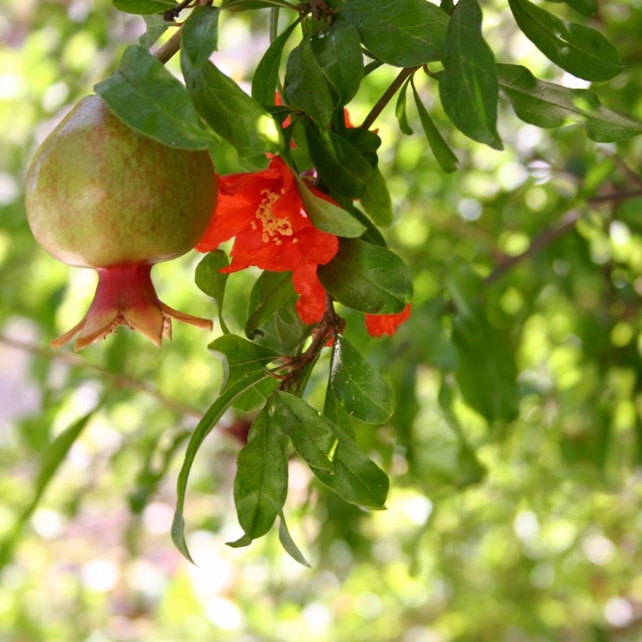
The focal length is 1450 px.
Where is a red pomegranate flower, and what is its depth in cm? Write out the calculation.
Position in the image: (271, 232)
Endpoints: (228, 174), (324, 310)
Size in pixels = √((324 − 228)² + (310 − 174)²) = 166 px
Real size ≈ 5.6 cm
Depth = focal length × real size / size in pixels = 1450 × 5.6 / 166 = 48.9 cm
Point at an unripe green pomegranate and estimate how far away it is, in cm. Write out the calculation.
Position in the image: (118, 215)
Endpoints: (91, 96), (157, 344)
Size in pixels = √((157 − 91)² + (344 − 96)²) = 257 px
Real size ≈ 7.9 cm
Depth = focal length × real size / size in pixels = 1450 × 7.9 / 257 = 44.6 cm
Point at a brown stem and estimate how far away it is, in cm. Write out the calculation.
Position in the image: (316, 346)
Endpoints: (284, 390), (333, 300)
Size in pixels = √((333 − 284)² + (390 − 300)²) = 102 px
Real size ≈ 3.5 cm
Depth = focal length × real size / size in pixels = 1450 × 3.5 / 102 = 49.8 cm
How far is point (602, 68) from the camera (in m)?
0.487
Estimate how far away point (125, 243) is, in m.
0.447
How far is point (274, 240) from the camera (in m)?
0.481
